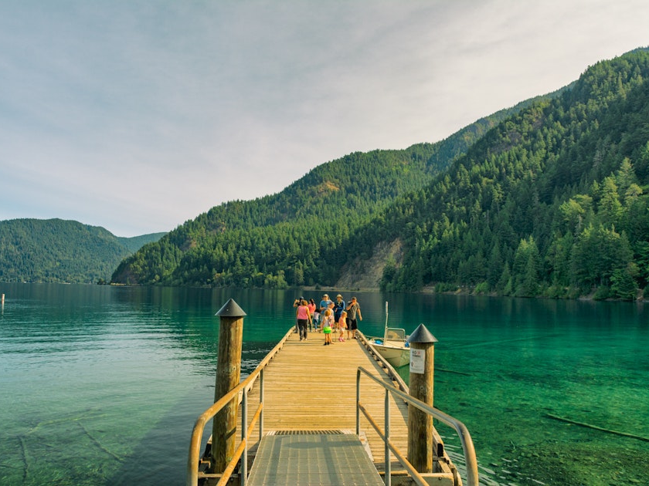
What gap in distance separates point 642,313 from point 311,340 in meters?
51.7

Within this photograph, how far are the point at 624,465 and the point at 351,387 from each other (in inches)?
296

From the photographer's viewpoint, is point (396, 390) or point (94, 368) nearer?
point (396, 390)

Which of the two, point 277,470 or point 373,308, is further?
point 373,308

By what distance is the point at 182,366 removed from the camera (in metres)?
25.5

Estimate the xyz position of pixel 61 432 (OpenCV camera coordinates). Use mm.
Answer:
(-8450, 6095, 14025)

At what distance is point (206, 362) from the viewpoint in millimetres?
26762

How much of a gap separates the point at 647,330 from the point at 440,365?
27.7 m

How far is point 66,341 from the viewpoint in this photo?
1380 inches

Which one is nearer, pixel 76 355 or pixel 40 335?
pixel 76 355

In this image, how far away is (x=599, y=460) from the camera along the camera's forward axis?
38.0 ft

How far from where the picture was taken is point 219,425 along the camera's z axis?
8.28 m

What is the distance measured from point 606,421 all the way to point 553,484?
6250 mm

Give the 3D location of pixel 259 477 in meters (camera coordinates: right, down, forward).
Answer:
(-0.97, 3.47, 6.50)

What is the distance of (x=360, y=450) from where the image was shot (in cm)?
777

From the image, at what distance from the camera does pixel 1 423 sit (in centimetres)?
1487

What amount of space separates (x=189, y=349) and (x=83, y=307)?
5173cm

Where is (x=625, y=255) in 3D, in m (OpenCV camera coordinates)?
(53.85, 2.31, 79.61)

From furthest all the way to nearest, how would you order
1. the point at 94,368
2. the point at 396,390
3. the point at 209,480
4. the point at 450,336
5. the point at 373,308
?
the point at 373,308, the point at 450,336, the point at 94,368, the point at 209,480, the point at 396,390

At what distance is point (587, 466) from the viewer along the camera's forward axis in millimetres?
11190

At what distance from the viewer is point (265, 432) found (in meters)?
9.62

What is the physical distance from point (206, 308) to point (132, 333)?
3155cm

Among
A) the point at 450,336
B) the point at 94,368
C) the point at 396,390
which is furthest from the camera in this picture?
the point at 450,336
